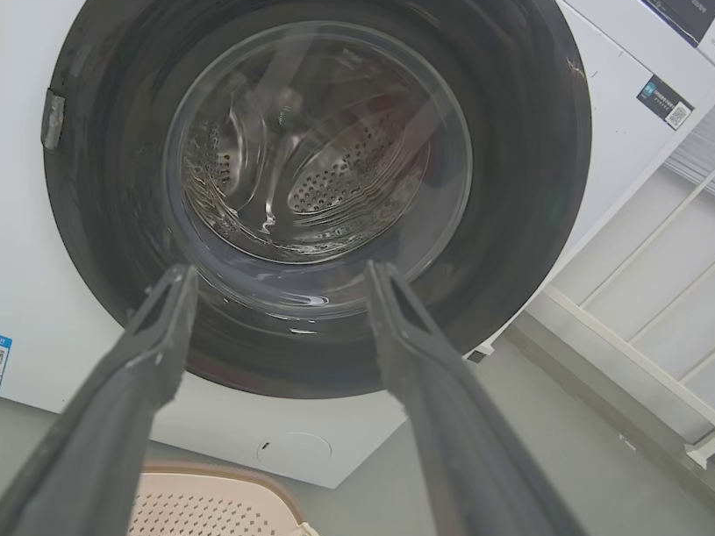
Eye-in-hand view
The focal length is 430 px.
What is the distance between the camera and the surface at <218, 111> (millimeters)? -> Roughly 413 millimeters from the viewpoint.
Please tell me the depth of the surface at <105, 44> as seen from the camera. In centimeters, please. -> Depth: 30.9 centimeters.
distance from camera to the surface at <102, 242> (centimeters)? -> The depth is 39.2 centimeters.
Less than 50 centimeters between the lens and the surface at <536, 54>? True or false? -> true
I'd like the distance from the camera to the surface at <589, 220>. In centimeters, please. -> Maybe 51.5 centimeters.
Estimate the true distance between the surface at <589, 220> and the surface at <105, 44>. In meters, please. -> They're about 0.514 meters apart.
